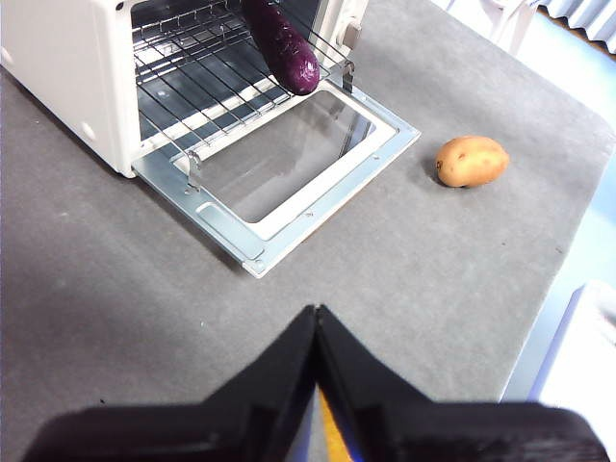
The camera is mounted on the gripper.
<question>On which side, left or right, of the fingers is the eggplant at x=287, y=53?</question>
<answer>left</answer>
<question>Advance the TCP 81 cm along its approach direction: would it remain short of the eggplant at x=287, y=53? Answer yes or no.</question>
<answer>no</answer>
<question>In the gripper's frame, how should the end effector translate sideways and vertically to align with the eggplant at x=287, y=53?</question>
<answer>left: 2.8 cm, up: 8.4 cm</answer>
